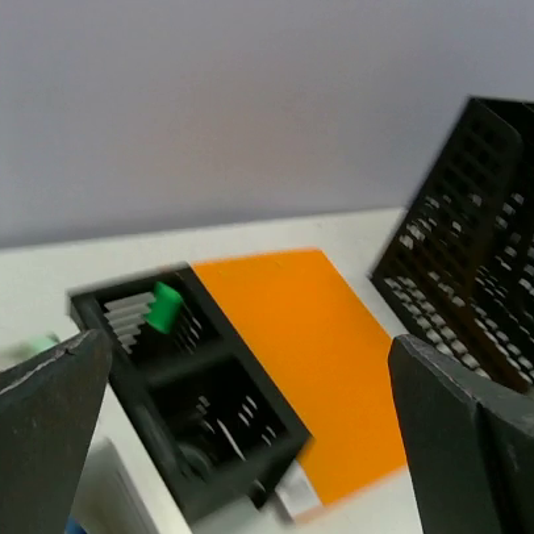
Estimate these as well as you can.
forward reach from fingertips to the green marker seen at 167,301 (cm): 18
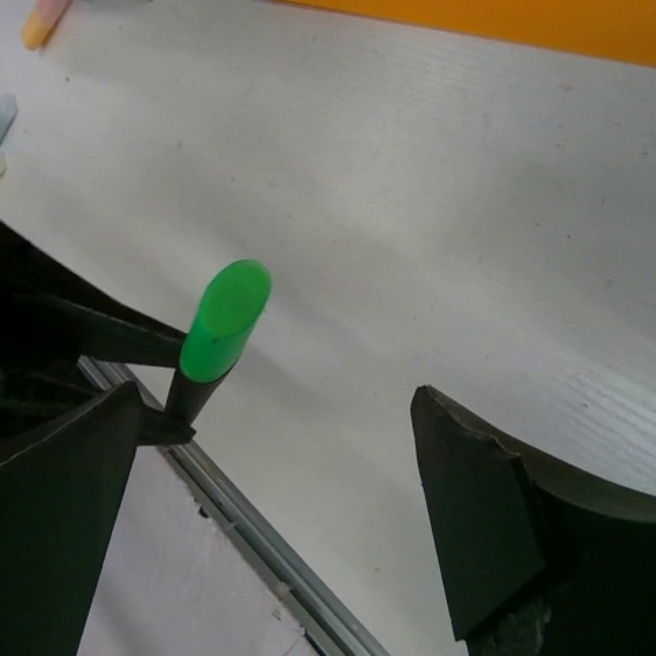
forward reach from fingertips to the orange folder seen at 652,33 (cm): 12
